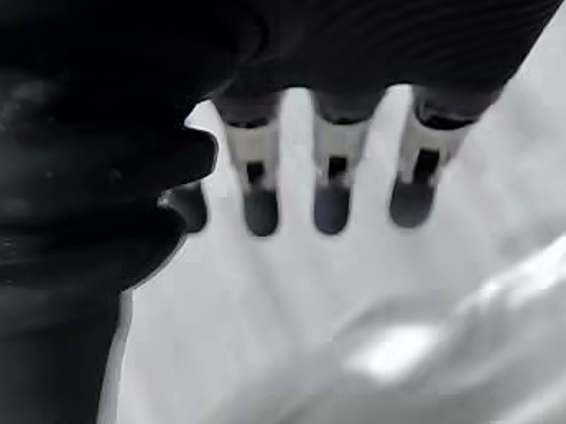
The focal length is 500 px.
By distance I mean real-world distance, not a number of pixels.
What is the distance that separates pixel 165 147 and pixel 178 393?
580mm

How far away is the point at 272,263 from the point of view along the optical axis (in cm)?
59.5

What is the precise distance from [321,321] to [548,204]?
283 millimetres

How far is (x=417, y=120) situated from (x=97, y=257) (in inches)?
4.19

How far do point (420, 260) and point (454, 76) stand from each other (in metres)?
0.468

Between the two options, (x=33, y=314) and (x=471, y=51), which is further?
(x=471, y=51)

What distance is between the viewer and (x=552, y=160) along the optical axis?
1.923 ft

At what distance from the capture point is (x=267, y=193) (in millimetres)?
185

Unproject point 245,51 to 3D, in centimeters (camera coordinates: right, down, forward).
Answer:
(-0.6, -2.5, 8.4)

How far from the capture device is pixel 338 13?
0.313ft

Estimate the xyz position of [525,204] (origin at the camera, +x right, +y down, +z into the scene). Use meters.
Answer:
(0.272, -0.006, 0.574)

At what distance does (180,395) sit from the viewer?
0.587 m

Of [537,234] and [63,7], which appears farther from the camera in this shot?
[537,234]

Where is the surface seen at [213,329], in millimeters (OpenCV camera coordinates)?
(-86, 145, 596)

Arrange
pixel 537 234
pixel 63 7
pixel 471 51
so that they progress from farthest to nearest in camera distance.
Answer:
1. pixel 537 234
2. pixel 471 51
3. pixel 63 7

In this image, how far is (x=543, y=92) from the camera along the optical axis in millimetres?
615

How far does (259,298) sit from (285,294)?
3.3cm

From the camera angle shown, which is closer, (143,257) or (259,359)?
(143,257)

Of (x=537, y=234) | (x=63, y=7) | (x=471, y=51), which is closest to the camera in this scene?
(x=63, y=7)

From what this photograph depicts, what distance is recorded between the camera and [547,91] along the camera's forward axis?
0.615 m

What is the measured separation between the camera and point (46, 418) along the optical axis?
0.205 ft

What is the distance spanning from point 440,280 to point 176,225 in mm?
518

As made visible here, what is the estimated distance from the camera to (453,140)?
0.153 metres
